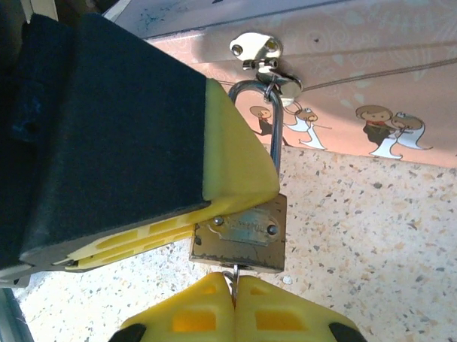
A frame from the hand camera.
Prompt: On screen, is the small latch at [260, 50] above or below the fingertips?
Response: Above.

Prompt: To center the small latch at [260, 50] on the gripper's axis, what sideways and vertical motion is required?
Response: Right 0.3 in; up 2.7 in.

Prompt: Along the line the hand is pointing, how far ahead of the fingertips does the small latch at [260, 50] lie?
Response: 2.0 in.

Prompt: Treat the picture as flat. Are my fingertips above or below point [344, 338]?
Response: Above.

